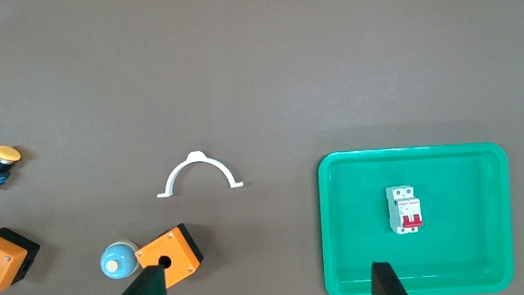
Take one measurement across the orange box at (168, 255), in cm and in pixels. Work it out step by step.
Physical size ≈ 7.8 cm
Opposite edges: (158, 238), (183, 278)
Apparent size = √((183 − 158)² + (278 − 238)²) = 47 px
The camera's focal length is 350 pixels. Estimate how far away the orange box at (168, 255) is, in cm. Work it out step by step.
Depth = focal length × physical size / apparent size = 350 × 7.8 / 47 = 58.1 cm
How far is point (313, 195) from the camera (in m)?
0.63
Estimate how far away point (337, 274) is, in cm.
62.9
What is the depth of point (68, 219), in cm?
62.9
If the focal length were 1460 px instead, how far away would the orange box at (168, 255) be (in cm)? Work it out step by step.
Depth = focal length × physical size / apparent size = 1460 × 7.8 / 47 = 242.3 cm
